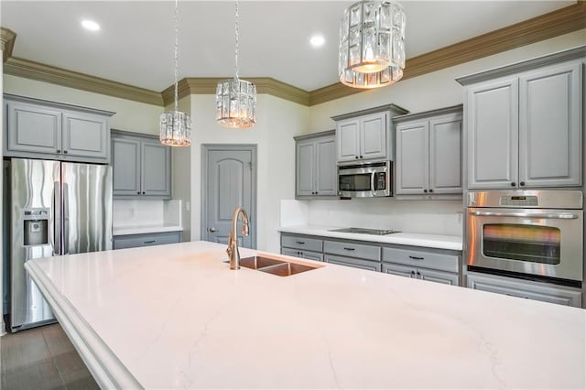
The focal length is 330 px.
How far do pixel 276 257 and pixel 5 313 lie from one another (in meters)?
2.84

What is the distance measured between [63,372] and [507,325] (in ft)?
9.51

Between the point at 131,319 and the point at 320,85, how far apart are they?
156 inches

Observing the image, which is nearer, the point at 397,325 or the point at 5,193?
the point at 397,325

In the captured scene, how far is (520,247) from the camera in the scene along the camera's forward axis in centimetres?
239

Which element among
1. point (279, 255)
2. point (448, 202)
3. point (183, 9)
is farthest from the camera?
point (448, 202)

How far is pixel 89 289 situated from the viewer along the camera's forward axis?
4.53 feet

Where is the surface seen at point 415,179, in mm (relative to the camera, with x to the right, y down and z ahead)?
(1231, -152, 3314)

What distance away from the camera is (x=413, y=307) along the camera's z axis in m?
1.16

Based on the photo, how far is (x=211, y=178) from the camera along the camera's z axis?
423 cm

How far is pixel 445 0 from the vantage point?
8.28ft

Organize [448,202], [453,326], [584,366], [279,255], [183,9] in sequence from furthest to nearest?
[448,202], [183,9], [279,255], [453,326], [584,366]

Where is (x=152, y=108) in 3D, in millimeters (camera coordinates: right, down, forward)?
(-1990, -1225, 4660)

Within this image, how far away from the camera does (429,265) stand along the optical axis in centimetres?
289

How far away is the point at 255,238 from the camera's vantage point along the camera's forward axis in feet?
13.9

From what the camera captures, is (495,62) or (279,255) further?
(495,62)

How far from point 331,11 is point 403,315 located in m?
2.49

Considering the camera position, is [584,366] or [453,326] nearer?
[584,366]

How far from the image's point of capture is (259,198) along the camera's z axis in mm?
4203

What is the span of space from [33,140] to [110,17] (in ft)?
4.83

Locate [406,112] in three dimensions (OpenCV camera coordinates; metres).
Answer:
(1.28, -0.93, 3.70)

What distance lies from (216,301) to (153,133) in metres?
4.09

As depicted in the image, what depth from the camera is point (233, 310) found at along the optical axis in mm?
1116
